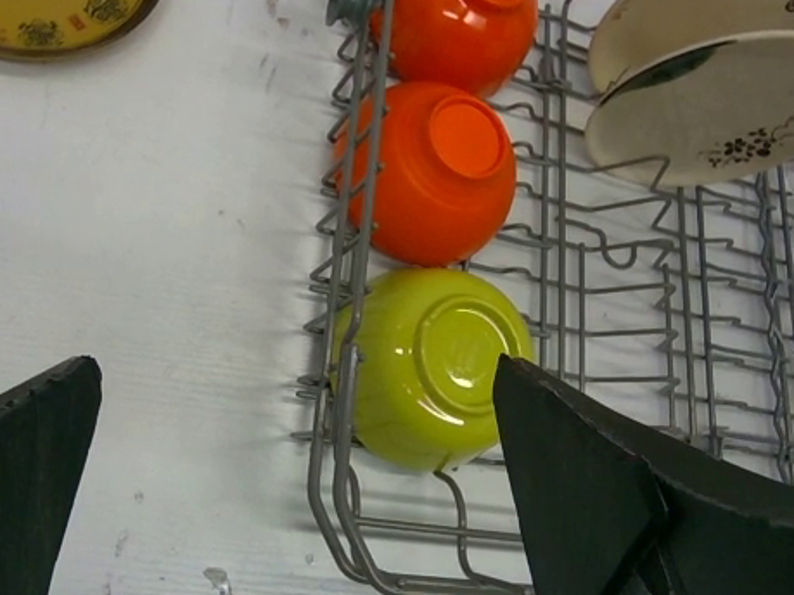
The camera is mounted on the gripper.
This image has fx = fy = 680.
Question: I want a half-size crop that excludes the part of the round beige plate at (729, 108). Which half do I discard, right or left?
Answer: right

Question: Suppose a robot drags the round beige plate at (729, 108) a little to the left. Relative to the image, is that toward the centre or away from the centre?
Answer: toward the centre

